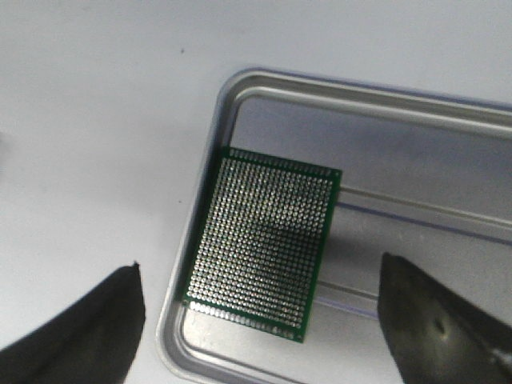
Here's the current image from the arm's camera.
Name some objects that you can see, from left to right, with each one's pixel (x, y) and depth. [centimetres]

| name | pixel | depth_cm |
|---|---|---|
| green perforated circuit board | [260, 241] | 19.1 |
| silver metal tray | [427, 181] | 18.2 |

